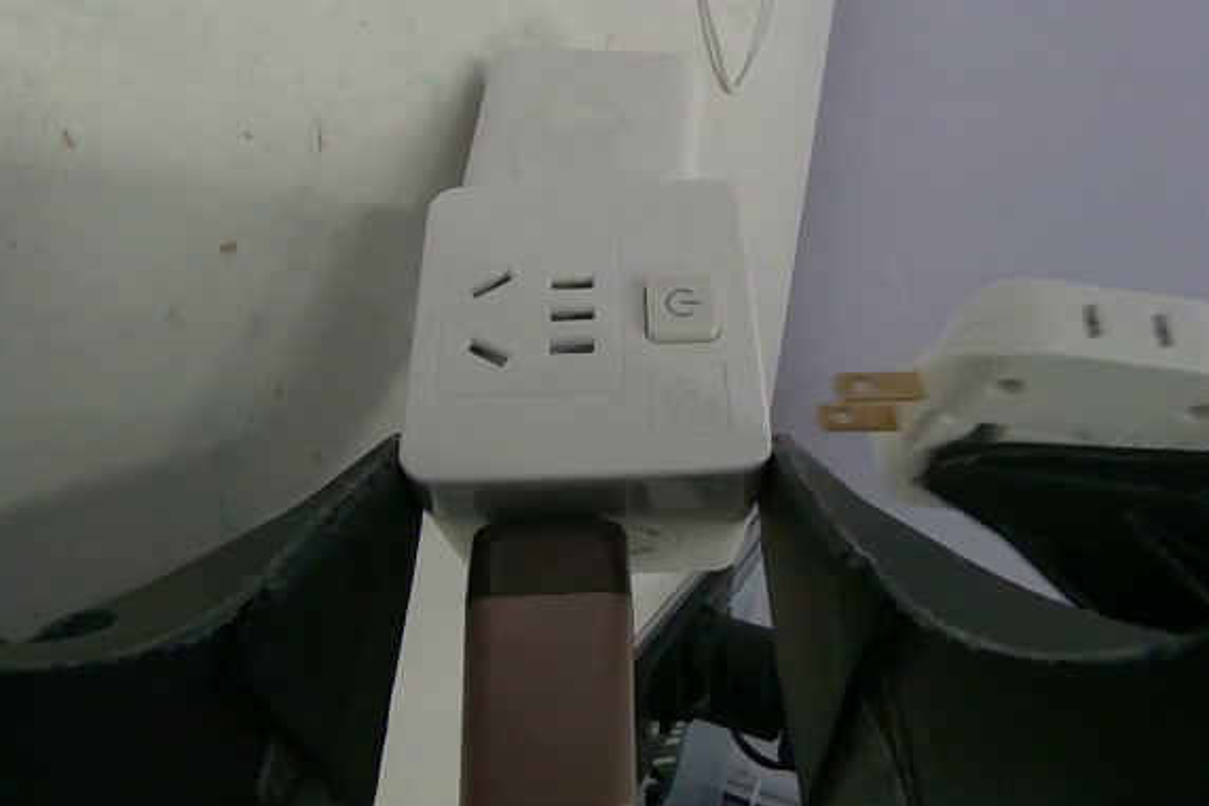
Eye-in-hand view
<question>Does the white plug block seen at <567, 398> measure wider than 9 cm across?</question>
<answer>no</answer>
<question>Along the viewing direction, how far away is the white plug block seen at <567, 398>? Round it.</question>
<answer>13 cm</answer>
